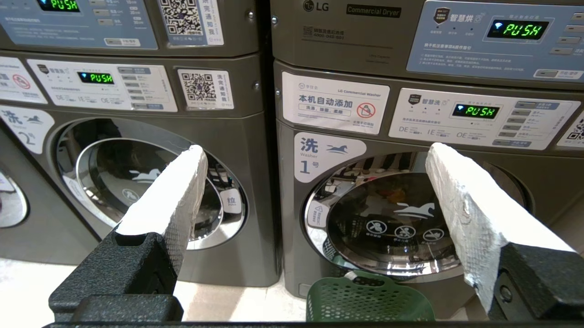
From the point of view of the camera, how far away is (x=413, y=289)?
920 mm

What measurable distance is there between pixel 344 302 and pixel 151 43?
859 mm

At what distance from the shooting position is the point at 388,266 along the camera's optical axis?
0.868 metres

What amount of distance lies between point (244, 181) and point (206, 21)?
407 mm

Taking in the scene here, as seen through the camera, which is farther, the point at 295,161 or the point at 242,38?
the point at 295,161

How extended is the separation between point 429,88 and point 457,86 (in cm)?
4.4

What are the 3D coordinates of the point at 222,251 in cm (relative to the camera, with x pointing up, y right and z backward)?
(-30.3, -24.4, -103.6)

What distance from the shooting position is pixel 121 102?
0.627 metres

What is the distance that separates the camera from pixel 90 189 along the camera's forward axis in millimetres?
884

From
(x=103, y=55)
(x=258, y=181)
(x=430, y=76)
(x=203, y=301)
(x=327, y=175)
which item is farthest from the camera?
(x=203, y=301)

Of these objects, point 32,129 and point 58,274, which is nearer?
point 32,129

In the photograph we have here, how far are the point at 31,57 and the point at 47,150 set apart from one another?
30.0 cm

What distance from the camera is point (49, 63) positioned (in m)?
0.577

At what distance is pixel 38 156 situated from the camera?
0.803m

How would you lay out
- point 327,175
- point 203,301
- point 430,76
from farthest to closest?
point 203,301, point 327,175, point 430,76

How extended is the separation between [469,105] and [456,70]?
7.3cm

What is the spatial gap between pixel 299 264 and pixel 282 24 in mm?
765

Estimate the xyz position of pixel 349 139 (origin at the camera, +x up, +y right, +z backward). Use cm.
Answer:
(5.2, 11.3, -59.7)

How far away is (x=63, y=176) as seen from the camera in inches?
33.70

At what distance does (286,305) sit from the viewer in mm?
1187

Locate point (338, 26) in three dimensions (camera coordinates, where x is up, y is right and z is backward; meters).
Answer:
(0.212, 0.070, -0.454)

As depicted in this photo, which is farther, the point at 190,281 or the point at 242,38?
the point at 190,281

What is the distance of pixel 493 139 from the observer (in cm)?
54.4
